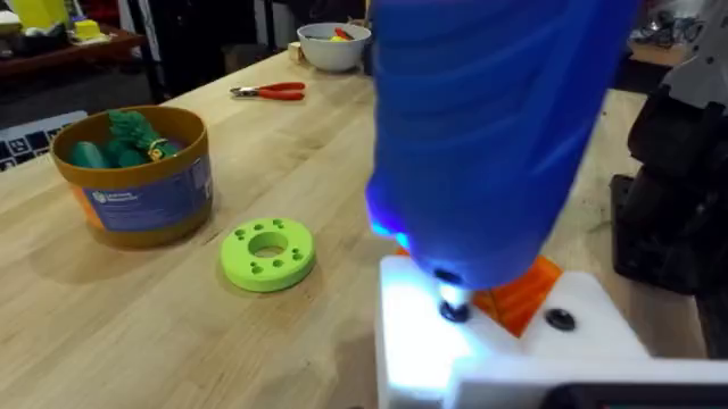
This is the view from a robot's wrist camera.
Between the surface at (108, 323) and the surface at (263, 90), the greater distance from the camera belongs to the surface at (263, 90).
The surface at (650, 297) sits 38.7 cm from the camera.
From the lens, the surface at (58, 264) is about 39.4 cm away.
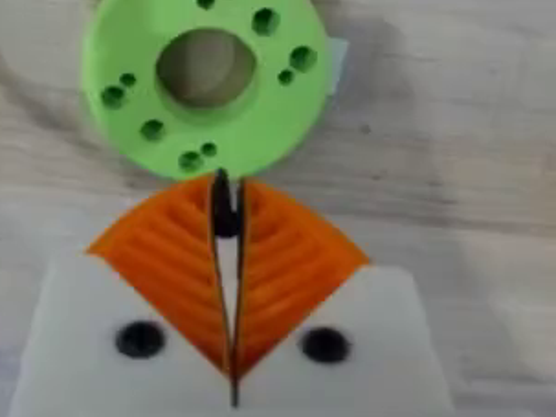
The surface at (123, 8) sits 22.1 cm from the camera.
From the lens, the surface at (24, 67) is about 24.7 cm away.
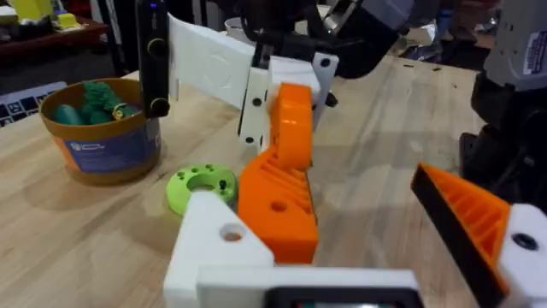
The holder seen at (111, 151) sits 37.8 cm from the camera.
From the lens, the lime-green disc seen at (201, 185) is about 41.6 cm away.
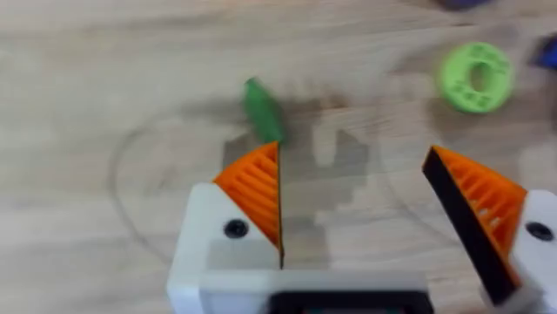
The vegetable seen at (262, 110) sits 40.7 cm from the camera.
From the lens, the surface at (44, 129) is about 39.4 cm away.
